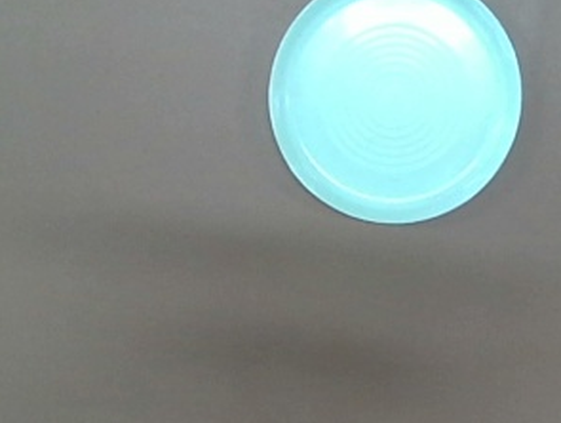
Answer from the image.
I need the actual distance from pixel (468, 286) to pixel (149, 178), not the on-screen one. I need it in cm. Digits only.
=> 26.1
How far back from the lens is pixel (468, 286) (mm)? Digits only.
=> 565
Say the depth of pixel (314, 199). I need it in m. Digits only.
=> 0.566
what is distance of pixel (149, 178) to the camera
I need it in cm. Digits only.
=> 57.6
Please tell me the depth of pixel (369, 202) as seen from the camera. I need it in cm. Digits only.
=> 55.8
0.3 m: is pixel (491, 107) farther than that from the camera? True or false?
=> True.
